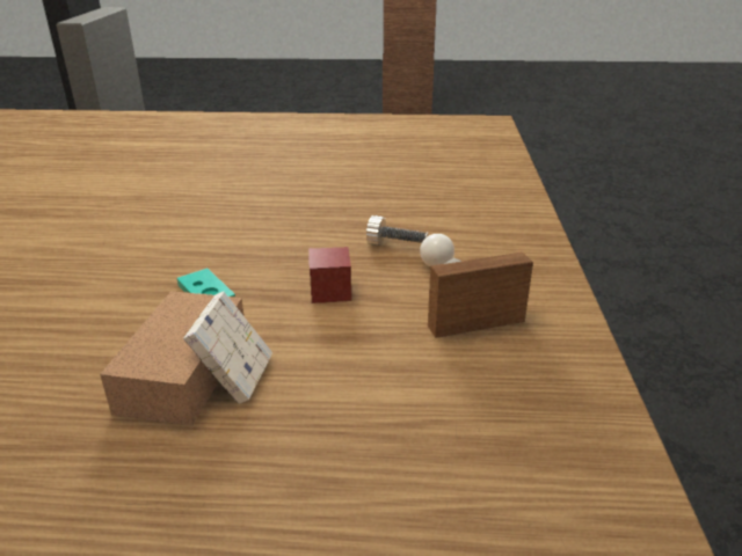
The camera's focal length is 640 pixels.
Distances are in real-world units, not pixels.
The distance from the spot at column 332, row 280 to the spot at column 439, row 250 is 14 cm.
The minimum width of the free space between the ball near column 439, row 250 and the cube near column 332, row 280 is 9 cm.
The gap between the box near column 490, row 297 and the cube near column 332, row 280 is 10 cm.
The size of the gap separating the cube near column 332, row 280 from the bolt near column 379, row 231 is 8 cm.
